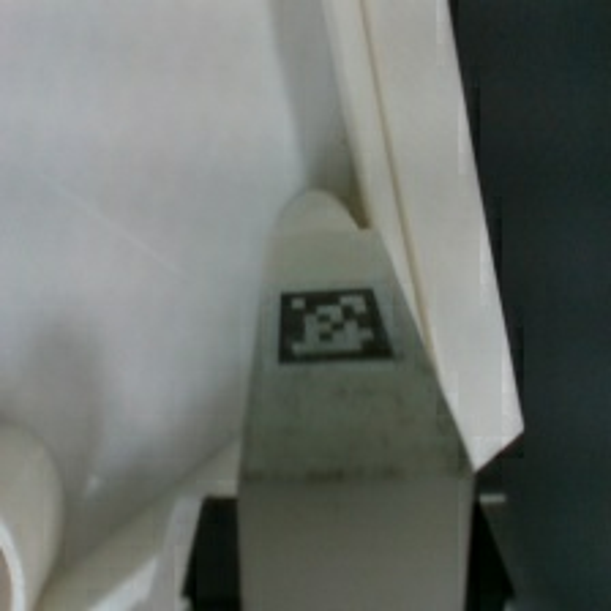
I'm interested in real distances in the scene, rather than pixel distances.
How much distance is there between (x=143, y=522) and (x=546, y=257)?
15.0cm

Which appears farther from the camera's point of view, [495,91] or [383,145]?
[495,91]

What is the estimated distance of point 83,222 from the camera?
14.2 cm

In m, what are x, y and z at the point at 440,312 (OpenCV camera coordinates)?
(0.037, 0.002, 0.122)

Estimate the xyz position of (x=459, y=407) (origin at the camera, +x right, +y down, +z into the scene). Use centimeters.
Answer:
(4.4, 1.8, 12.6)

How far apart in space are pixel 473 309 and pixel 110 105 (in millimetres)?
116

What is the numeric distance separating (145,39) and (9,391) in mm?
83

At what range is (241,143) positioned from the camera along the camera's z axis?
141 millimetres

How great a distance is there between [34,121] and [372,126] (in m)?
0.11

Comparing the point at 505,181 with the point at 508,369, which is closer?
the point at 508,369

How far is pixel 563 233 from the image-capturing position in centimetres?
15.0

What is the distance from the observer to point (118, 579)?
0.13 metres

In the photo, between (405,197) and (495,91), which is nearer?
(405,197)

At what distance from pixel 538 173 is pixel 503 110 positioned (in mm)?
18

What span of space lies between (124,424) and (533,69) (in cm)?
15.4

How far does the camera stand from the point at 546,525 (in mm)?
164

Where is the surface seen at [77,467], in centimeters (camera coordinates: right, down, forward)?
(-8.2, 3.3, 15.2)

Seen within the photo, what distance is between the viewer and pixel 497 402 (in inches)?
4.94

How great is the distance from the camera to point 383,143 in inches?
4.58

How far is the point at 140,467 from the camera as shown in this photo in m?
0.15

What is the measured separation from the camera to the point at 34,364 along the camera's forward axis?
147 mm
